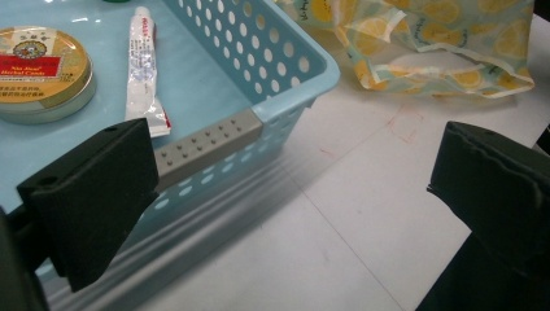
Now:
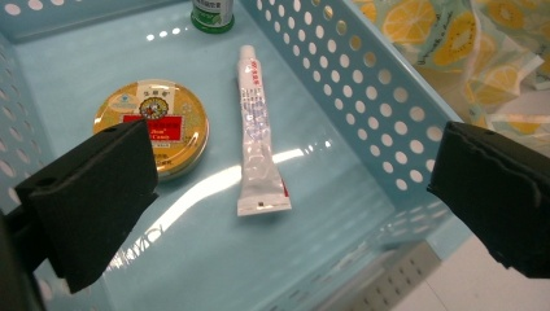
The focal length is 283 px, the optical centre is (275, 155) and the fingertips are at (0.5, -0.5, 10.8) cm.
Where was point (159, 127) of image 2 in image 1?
[34, 65]
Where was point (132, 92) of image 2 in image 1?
[7, 36]
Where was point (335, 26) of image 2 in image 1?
out of view
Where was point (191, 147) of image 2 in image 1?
[67, 81]
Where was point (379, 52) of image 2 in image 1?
out of view
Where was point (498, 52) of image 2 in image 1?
[362, 1]
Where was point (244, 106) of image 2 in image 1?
[131, 54]
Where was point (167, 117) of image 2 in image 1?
[45, 57]
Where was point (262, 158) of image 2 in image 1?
[146, 95]
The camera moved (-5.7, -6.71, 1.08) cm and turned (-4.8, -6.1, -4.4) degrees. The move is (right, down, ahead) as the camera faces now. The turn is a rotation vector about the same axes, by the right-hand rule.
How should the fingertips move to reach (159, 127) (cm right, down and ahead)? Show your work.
Same point in image 1: (34, 65)
Lens distortion: small
With the camera's turn undone = (34, 65) rotated by (4.8, 6.1, 4.4) degrees = (83, 30)
Shift in y = 30 - 127 = -97 px
Pixels from centre = 30 - 155 = -125 px
Depth = (focal length × move down - pixels from centre × move ahead) / shift = (283 × (-6.71) - (-125) × 1.08) / (-97) = (-1898.93 - (-135)) / (-97) = -1763.93 / (-97) = 18.2 cm
Right of the camera = (x - centre x) × depth / focal length = (159 - 275) × 18.2 / 283 = -7.5 cm
Down from the camera = (y - centre y) × depth / focal length = (127 - 155) × 18.2 / 283 = -1.8 cm
From the fingertips = (right, down, depth) - fingertips = (-7.5, -1.8, 18.2) - (0.5, -0.5, 10.8) = (-8.0, -1.3, 7.4) cm
Is that point where the fingertips would close? no
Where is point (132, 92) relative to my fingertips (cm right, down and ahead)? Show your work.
Same point in image 1: (7, 36)
Lens distortion: small
With the camera's turn undone = (7, 36) rotated by (4.8, 6.1, 4.4) degrees = (60, 1)
Shift in y = 1 - 92 = -91 px
Pixels from centre = 1 - 155 = -154 px
Depth = (focal length × move down - pixels from centre × move ahead) / shift = (283 × (-6.71) - (-154) × 1.08) / (-91) = (-1898.93 - (-166.32)) / (-91) = -1732.61 / (-91) = 19.0 cm
Right of the camera = (x - centre x) × depth / focal length = (132 - 275) × 19.0 / 283 = -9.6 cm
Down from the camera = (y - centre y) × depth / focal length = (92 - 155) × 19.0 / 283 = -4.2 cm
From the fingertips = (right, down, depth) - fingertips = (-9.6, -4.2, 19.0) - (0.5, -0.5, 10.8) = (-10.1, -3.7, 8.2) cm
Is that point where the fingertips would close? no
